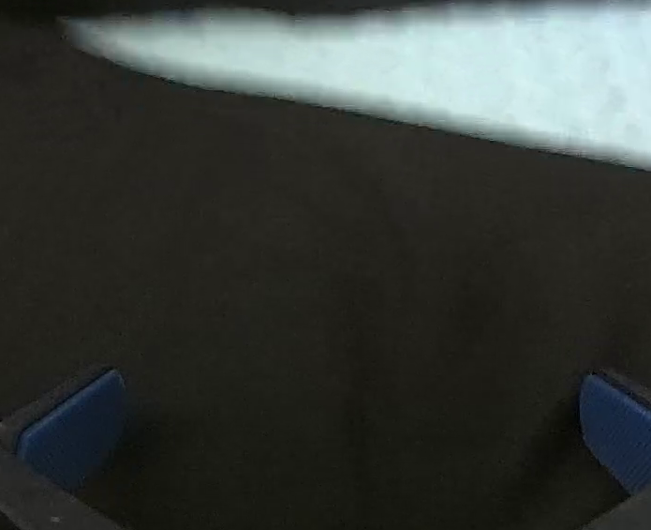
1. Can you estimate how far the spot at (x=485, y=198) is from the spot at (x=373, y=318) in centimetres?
5.1 centimeters
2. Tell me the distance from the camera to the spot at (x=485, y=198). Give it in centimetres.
19.4 centimeters
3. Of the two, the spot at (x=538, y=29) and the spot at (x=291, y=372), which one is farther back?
The spot at (x=538, y=29)
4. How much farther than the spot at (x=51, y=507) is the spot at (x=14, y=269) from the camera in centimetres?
12.2 centimeters
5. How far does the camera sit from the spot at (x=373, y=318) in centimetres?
17.3 centimeters
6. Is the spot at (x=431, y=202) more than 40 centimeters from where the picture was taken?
No
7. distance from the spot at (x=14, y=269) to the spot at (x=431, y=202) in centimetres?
12.3 centimeters
